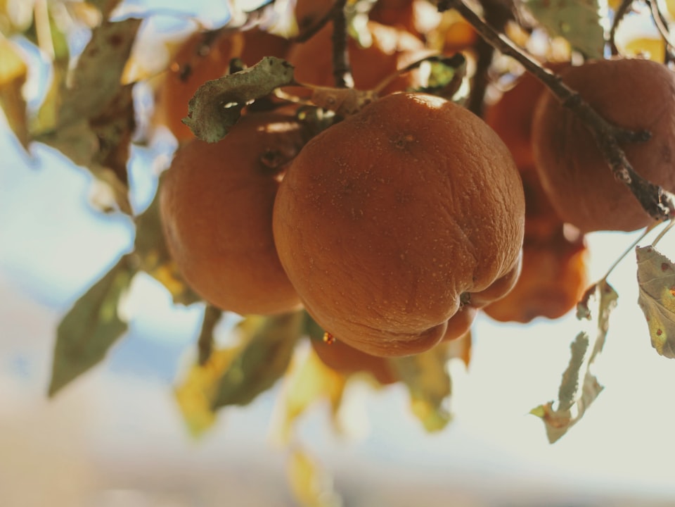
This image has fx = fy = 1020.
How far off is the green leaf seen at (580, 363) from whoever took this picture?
Around 321 millimeters.
